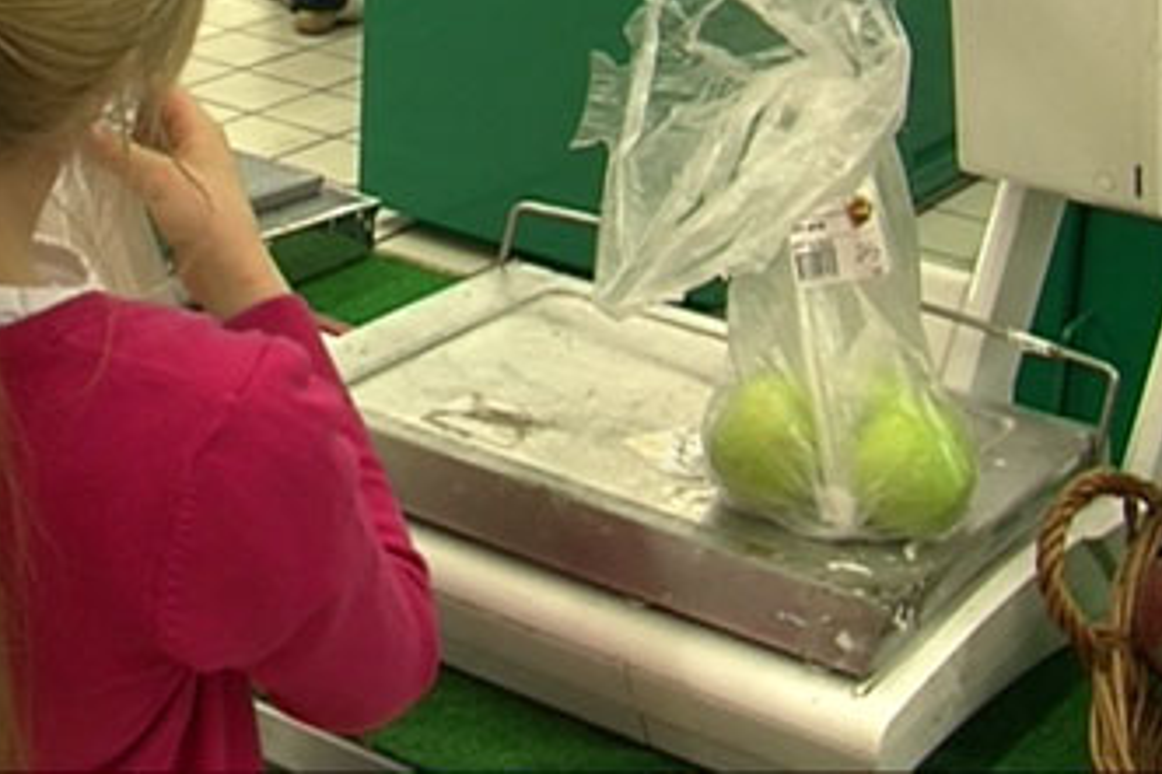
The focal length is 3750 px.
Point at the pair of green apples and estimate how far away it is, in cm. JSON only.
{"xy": [873, 457], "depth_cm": 184.6}
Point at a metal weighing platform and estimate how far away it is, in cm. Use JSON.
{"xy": [635, 474], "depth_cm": 192.6}
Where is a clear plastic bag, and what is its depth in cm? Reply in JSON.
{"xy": [785, 218], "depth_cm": 186.2}
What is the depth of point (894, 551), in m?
1.858
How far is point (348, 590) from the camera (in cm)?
167.8
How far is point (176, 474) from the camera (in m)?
1.639
